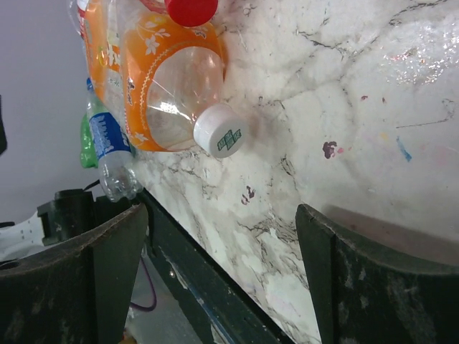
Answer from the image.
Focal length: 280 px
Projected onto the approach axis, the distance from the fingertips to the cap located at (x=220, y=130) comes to 0.043 meters.
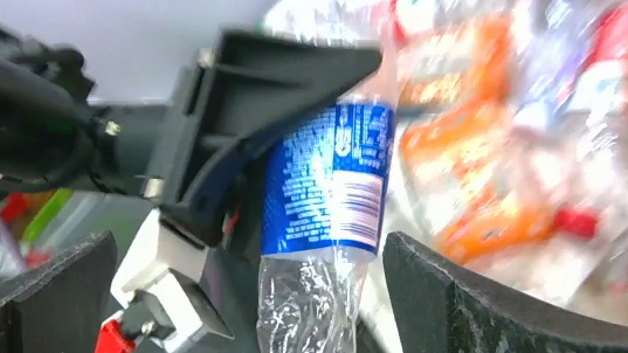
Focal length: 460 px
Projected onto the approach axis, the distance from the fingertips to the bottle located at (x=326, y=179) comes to 0.064 meters.
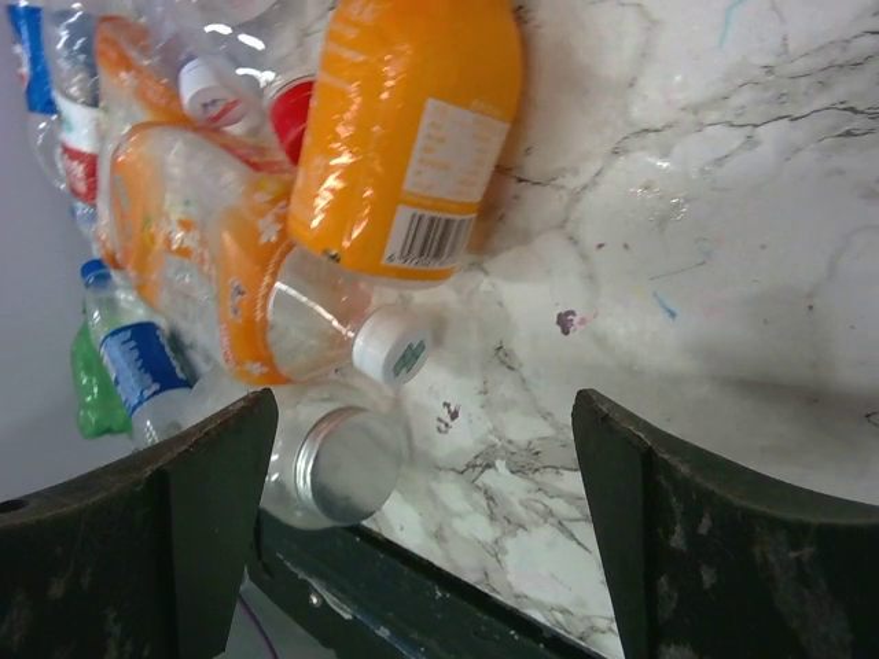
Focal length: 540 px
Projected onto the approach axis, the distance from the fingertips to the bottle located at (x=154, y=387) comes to 0.173 meters.
